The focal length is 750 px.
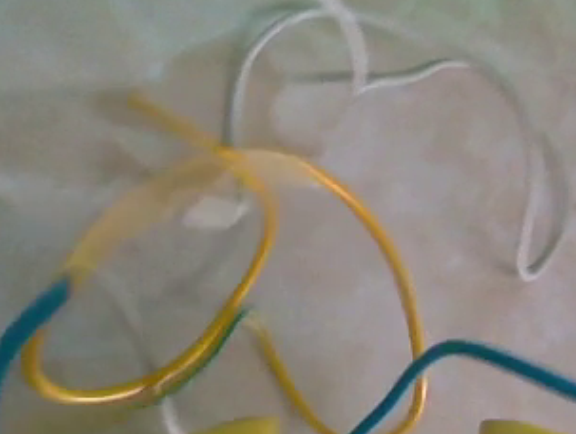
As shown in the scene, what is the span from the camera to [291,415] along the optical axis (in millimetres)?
135

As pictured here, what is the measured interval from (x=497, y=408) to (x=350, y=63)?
8.2 centimetres

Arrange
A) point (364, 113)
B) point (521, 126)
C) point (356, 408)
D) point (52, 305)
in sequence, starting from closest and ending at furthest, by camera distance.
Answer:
point (52, 305) < point (356, 408) < point (364, 113) < point (521, 126)

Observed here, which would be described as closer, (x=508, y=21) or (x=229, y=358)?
(x=229, y=358)

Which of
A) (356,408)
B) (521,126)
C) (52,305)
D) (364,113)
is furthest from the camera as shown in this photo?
(521,126)

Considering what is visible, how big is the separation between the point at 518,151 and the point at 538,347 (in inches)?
1.96

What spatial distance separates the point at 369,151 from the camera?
0.529 feet

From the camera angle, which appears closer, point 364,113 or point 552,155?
point 364,113

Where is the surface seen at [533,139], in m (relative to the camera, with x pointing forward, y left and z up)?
(0.191, -0.065, 0.020)

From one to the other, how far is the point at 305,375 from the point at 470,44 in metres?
0.099

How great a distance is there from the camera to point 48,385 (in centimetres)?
11.7

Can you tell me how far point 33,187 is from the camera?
124 mm

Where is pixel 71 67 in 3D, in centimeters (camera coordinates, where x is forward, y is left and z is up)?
(13.2, 3.7, 2.6)

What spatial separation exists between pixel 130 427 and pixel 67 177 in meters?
0.041

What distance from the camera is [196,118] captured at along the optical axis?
0.465 ft

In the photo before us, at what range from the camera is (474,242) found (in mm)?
169

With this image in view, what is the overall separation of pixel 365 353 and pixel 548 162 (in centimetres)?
8.1

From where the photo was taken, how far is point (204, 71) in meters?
0.145

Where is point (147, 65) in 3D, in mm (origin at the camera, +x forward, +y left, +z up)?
(140, 25, 28)

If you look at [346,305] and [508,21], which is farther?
[508,21]

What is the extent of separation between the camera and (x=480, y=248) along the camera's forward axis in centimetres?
17.0

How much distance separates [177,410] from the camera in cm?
12.5

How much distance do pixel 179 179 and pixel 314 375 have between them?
0.142 ft
